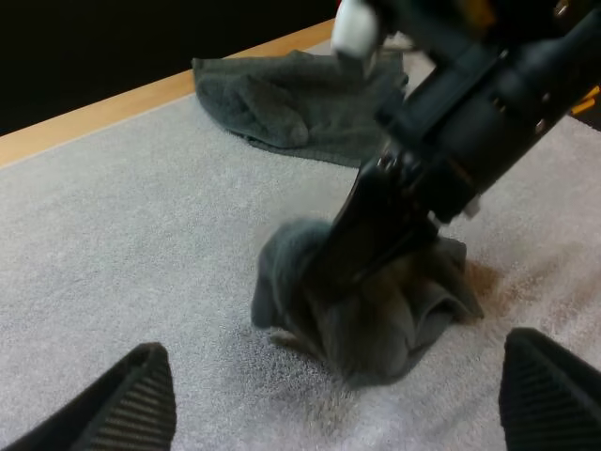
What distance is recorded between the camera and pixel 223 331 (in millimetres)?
481

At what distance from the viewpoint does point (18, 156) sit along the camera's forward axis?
24.65 inches

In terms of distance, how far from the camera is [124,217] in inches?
22.39

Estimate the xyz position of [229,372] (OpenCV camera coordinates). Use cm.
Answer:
(-6.6, 10.8, 45.5)

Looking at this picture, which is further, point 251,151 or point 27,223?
point 251,151

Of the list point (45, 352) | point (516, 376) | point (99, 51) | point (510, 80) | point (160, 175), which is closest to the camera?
point (516, 376)

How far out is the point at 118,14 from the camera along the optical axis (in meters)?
0.76

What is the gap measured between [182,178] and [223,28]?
335 mm

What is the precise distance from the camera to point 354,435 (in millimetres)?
422

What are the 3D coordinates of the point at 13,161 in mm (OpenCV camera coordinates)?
(-322, -81, 621)

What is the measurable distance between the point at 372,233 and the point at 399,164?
0.04 m

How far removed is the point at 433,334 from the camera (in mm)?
472

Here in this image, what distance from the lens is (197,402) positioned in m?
0.44

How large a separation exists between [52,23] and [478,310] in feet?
2.05

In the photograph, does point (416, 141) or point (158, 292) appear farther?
point (158, 292)

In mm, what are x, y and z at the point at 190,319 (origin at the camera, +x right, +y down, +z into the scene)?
(-104, 71, 488)

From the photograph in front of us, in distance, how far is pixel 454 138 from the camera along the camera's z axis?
262 mm

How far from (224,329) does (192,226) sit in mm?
127

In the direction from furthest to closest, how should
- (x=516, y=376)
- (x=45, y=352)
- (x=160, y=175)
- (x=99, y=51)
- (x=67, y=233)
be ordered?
(x=99, y=51)
(x=160, y=175)
(x=67, y=233)
(x=45, y=352)
(x=516, y=376)

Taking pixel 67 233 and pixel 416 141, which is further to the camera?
pixel 67 233

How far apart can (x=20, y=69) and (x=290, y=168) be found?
1.260 ft

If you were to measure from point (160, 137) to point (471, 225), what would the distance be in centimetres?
35.9

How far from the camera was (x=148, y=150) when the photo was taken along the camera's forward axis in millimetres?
640
